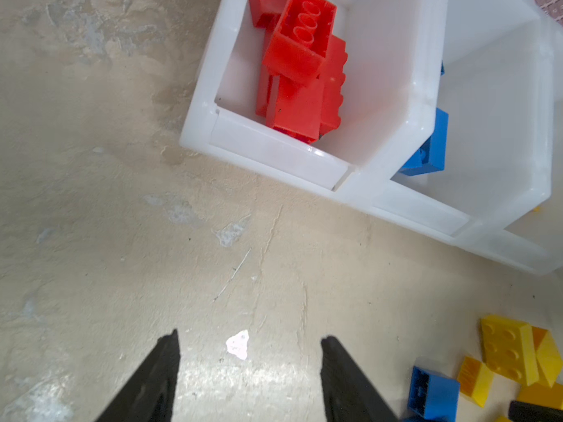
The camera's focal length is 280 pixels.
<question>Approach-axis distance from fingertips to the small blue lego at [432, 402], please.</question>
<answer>67 mm</answer>
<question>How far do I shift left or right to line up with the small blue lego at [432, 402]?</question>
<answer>right 151 mm</answer>
